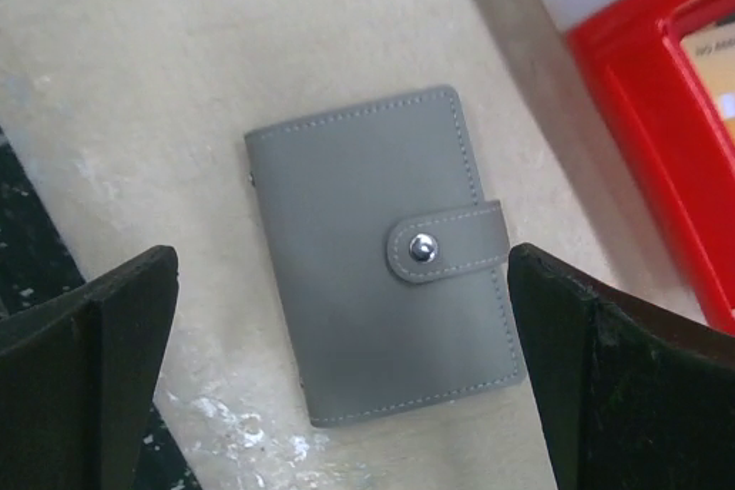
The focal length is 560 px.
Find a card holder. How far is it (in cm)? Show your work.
Pixel: (388, 242)
Opposite edges: (356, 107), (425, 405)
Size in the image = √((425 − 356)² + (405 − 107)²) = 306 px
Actual size ≈ 10.5 cm
Depth = focal length × actual size / size in the image = 560 × 10.5 / 306 = 19.2 cm
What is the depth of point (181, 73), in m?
0.209
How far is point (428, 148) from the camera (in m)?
0.196
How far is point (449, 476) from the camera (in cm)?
20.5
